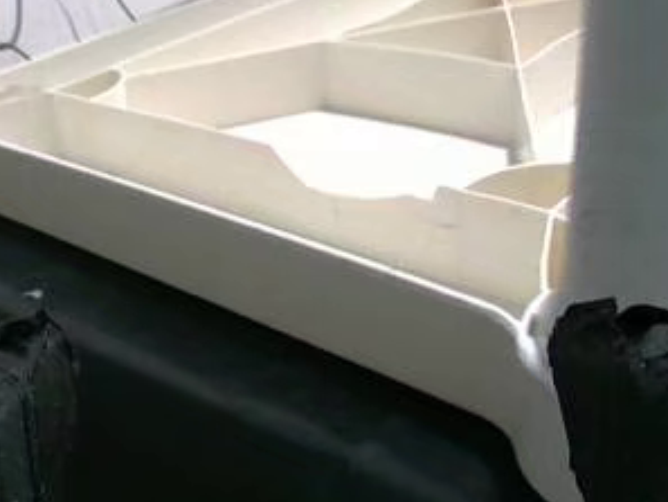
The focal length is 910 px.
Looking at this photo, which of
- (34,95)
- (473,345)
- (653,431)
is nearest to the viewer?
(653,431)

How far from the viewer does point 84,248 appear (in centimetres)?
30.9

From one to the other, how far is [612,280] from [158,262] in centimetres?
14.6

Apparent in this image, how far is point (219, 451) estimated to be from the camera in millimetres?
226

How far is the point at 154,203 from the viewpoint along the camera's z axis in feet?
0.851

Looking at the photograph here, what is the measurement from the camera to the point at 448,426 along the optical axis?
214mm

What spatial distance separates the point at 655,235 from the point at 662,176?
1.0 cm

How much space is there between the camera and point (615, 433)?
0.094 metres

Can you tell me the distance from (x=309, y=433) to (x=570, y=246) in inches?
3.16

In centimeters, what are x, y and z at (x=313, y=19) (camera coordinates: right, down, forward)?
(-1.2, -12.7, 49.8)

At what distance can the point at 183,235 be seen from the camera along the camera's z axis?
0.255 metres

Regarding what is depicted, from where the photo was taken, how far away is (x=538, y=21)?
0.433m

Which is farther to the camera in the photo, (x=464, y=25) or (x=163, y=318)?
(x=464, y=25)

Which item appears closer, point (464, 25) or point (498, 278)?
point (498, 278)

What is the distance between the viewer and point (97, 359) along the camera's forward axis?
0.253 meters

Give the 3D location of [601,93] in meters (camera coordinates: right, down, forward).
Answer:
(0.044, -0.026, 0.158)

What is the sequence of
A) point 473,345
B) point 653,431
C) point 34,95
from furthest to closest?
point 34,95
point 473,345
point 653,431

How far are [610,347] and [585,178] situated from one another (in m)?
0.075

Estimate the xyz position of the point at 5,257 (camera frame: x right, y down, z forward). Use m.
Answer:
(-0.116, 0.002, 0.312)

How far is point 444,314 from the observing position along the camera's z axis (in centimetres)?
20.2

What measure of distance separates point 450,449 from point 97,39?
0.311 meters

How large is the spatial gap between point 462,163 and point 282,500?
0.176m
